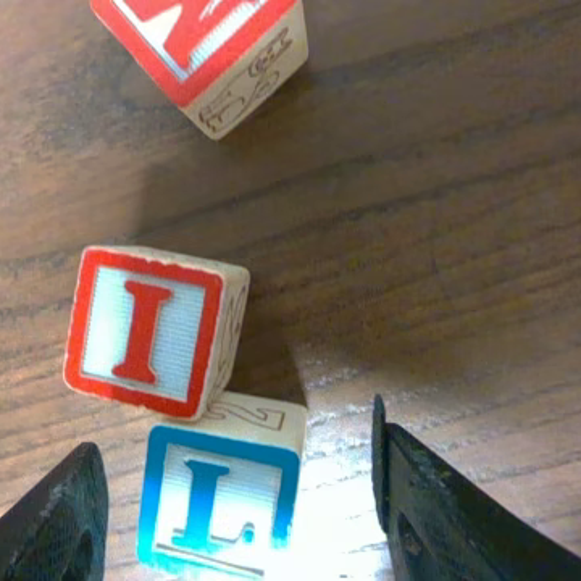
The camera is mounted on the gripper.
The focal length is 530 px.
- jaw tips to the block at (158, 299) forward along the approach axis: 19 mm
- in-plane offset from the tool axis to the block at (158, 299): 12 mm to the left / 27 mm up
